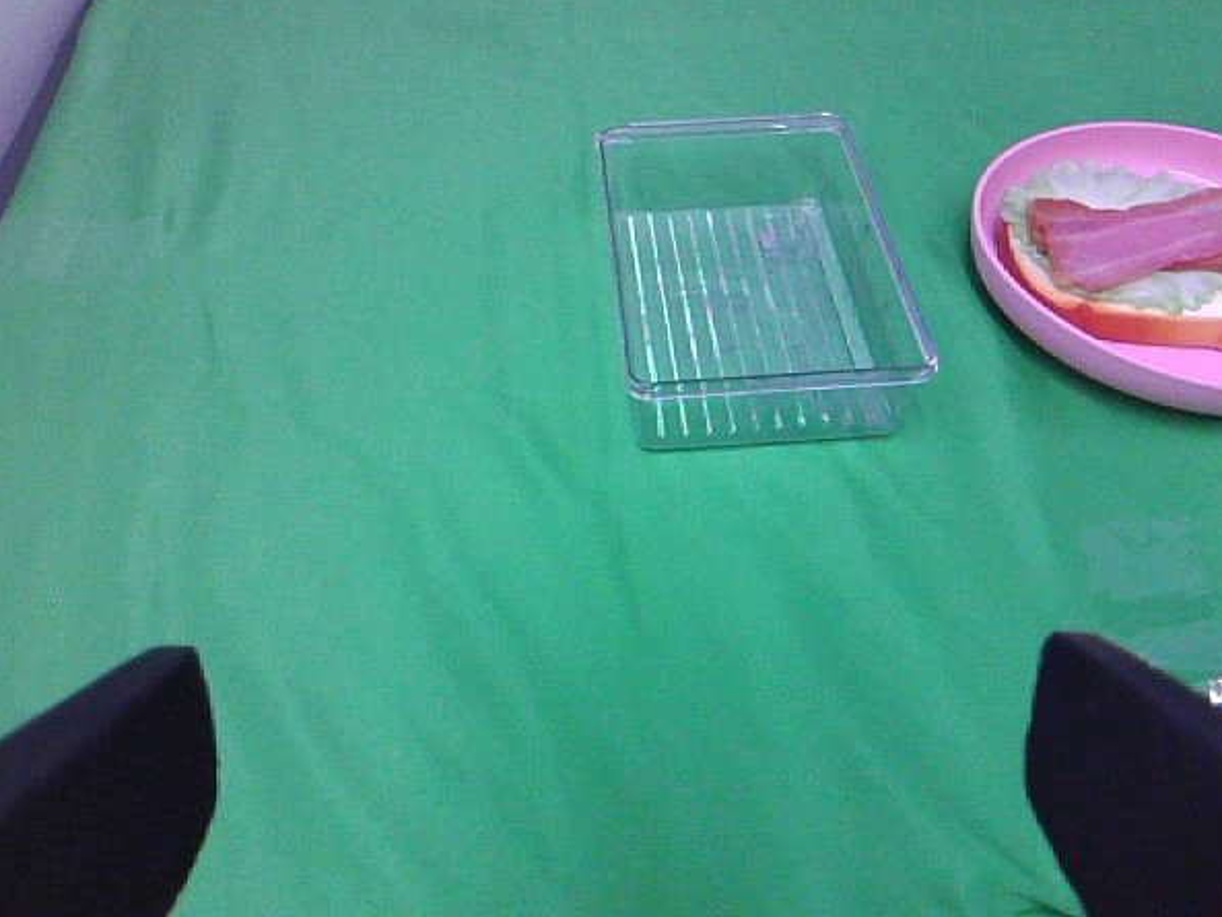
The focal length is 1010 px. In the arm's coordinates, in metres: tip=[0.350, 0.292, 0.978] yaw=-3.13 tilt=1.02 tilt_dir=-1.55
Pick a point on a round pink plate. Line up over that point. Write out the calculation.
Round pink plate: at (1198, 380)
Where the gripper would land: below the picture
Offset right in the picture ≈ 0.258 m
Offset up in the picture ≈ 0.250 m
Picture right, in the arm's axes = (cos(yaw), sin(yaw)) = (cos(-3.13), sin(-3.13)) = (-1.000, -0.012)
Picture up, in the arm's axes = (-sin(yaw), cos(yaw)) = (0.012, -1.000)
Move = offset right * picture right + offset up * picture up = 0.258 * (-1.000, -0.012) + 0.250 * (0.012, -1.000) = (-0.255, -0.253) m
Goal = tip + move = (0.350, 0.292) + (-0.255, -0.253) = (0.095, 0.039) m
Length of the move = sqrt((-0.255)^2 + (-0.253)^2) = 0.359 m
Already lined up (within 0.02 m)? 0.359 >= 0.02, so no
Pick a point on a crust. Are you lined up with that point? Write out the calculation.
Crust: at (1111, 322)
Where the gripper would land: below the picture
Offset right in the picture ≈ 0.237 m
Offset up in the picture ≈ 0.295 m
Picture right, in the arm's axes = (cos(yaw), sin(yaw)) = (cos(-3.13), sin(-3.13)) = (-1.000, -0.012)
Picture up, in the arm's axes = (-sin(yaw), cos(yaw)) = (0.012, -1.000)
Move = offset right * picture right + offset up * picture up = 0.237 * (-1.000, -0.012) + 0.295 * (0.012, -1.000) = (-0.233, -0.298) m
Goal = tip + move = (0.350, 0.292) + (-0.233, -0.298) = (0.117, -0.006) m
Length of the move = sqrt((-0.233)^2 + (-0.298)^2) = 0.378 m
Lined up (within 0.02 m)? 0.378 >= 0.02, so no
